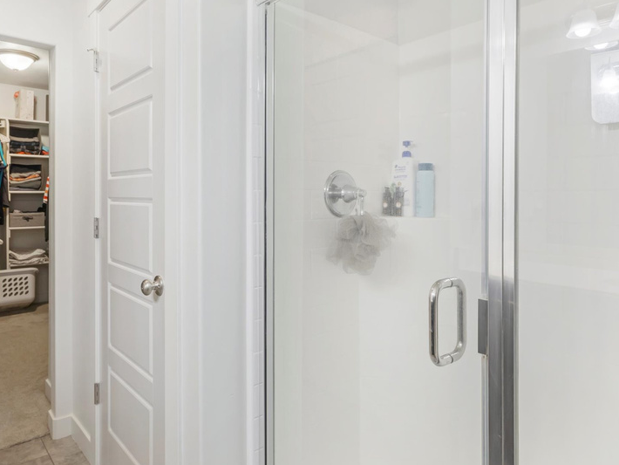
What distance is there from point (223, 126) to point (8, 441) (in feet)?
6.78

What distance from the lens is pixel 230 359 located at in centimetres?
145

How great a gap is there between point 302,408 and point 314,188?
0.70 m

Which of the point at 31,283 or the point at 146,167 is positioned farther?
the point at 31,283

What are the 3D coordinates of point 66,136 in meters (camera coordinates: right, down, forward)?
(-1.27, -0.50, 2.26)

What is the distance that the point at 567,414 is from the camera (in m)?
1.39

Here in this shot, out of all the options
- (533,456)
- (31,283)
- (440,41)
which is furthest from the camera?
(31,283)

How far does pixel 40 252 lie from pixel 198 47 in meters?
4.49

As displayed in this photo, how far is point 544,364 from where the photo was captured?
4.50 feet

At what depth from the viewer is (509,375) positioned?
0.98 metres

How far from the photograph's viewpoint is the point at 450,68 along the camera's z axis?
3.62ft

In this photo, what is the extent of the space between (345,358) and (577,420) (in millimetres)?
661

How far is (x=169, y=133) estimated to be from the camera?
56.4 inches

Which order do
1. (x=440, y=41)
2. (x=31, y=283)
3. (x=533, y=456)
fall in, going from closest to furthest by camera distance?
1. (x=440, y=41)
2. (x=533, y=456)
3. (x=31, y=283)

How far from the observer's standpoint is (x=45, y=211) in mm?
4911

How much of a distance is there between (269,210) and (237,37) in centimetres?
57

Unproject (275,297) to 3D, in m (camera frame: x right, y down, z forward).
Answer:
(-0.12, 0.21, 1.49)

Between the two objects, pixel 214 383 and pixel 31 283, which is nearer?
pixel 214 383

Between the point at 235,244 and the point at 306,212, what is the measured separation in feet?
0.81

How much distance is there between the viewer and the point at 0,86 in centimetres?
469

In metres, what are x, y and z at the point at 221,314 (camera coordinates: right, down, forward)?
(-0.28, 0.25, 1.42)

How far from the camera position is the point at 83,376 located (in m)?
2.23

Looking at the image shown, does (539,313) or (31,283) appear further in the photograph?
(31,283)
